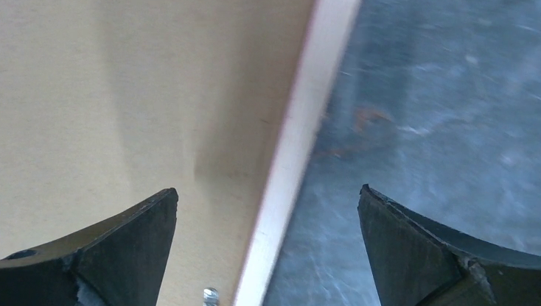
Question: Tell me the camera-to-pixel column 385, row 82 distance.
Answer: about 15.7 centimetres

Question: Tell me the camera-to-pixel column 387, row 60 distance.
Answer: about 15.3 centimetres

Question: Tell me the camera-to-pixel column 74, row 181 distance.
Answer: about 18.5 centimetres

